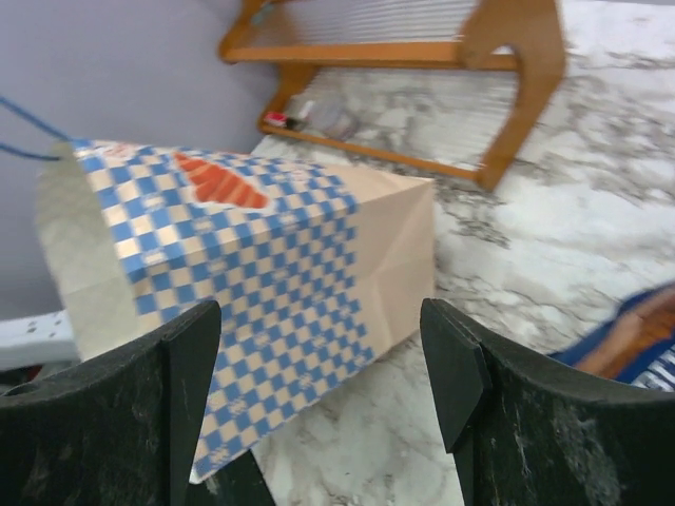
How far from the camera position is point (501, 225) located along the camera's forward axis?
0.45 metres

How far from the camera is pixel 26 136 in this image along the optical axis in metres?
0.65

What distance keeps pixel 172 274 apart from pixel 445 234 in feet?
1.06

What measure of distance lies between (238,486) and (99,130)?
0.60 m

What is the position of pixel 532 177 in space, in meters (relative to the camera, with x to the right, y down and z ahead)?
(0.212, -0.085, 0.454)

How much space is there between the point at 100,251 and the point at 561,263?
446mm

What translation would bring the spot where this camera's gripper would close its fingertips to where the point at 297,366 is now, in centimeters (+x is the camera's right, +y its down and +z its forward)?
(-2.6, 6.9, 17.4)

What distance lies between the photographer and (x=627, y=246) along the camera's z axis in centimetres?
37.0

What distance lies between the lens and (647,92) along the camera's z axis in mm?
423

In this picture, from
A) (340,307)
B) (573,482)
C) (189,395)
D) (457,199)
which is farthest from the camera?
(457,199)

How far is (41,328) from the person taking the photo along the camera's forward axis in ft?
1.74

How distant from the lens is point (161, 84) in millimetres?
704

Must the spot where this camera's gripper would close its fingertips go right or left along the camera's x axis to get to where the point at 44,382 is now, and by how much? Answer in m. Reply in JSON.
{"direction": "left", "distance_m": 0.049}

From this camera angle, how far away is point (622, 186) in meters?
0.40

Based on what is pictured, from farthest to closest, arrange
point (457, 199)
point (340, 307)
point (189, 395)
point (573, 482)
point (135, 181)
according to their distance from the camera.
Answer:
point (457, 199) > point (340, 307) > point (135, 181) > point (189, 395) > point (573, 482)

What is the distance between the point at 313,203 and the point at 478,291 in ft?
0.70

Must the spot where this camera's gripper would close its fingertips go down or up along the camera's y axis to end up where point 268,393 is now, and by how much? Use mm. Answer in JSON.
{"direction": "down", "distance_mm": 84}

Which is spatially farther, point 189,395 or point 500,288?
point 500,288

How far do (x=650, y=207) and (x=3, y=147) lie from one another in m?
0.85

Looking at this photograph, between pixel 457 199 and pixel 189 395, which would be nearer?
pixel 189 395

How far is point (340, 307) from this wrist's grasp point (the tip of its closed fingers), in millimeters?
207

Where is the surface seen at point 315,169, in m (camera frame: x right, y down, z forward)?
(-0.020, -0.072, 0.350)

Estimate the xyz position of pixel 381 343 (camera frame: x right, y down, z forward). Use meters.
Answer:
(0.038, 0.081, 0.381)

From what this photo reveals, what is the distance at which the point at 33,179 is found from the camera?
0.68 metres

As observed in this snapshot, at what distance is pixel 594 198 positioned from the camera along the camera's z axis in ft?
1.33

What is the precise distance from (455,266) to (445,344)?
0.35 meters

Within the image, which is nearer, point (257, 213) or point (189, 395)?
point (189, 395)
